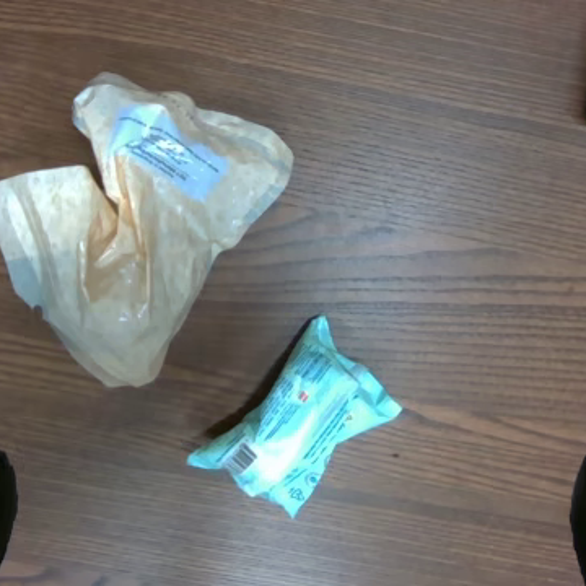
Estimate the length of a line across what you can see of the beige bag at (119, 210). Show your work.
Physical span: about 15.9 cm
Edges: (46, 318), (193, 103)
Span in pixels = sqrt((193 - 46)^2 + (318 - 103)^2) = 260 px
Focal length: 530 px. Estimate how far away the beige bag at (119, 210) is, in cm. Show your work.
Depth = focal length * physical span / span in pixels = 530 * 15.9 / 260 = 32.4 cm
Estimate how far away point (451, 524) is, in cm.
39.2
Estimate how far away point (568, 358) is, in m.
0.389
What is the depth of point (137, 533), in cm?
37.9
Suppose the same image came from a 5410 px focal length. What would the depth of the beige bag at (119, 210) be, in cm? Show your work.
Depth = focal length * physical span / span in pixels = 5410 * 15.9 / 260 = 330.8 cm
